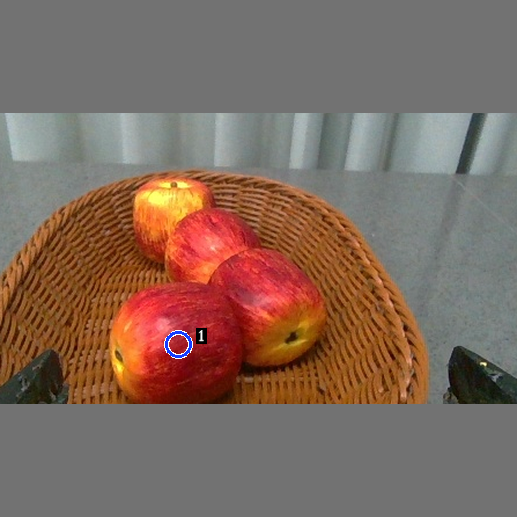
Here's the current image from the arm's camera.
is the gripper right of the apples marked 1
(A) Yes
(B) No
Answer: A
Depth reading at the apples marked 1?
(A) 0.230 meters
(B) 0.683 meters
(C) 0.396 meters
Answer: A
